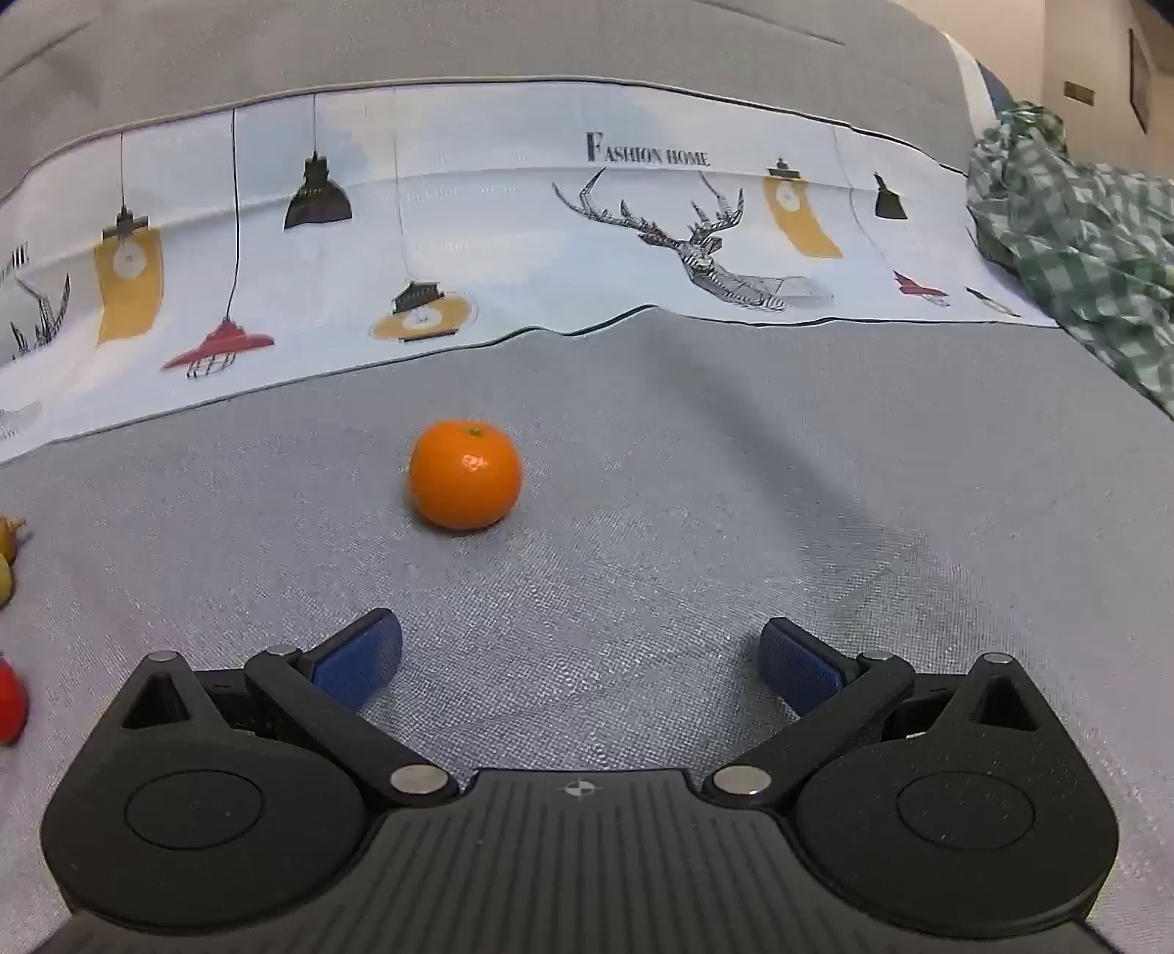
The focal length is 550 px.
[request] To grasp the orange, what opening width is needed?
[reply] About 39 millimeters, judging by the image.
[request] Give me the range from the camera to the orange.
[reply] Close to 177 millimeters.
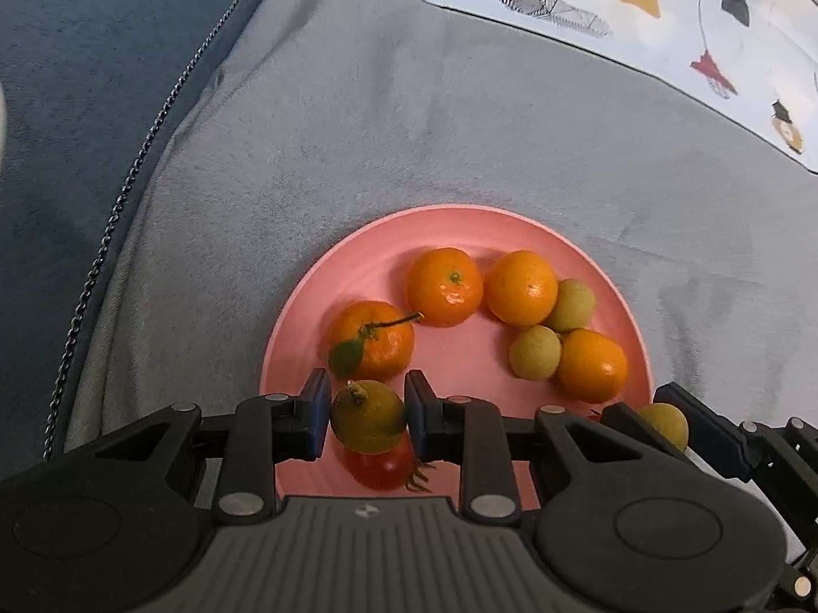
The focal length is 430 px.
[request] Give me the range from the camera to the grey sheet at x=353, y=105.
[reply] Close to 268 millimeters.
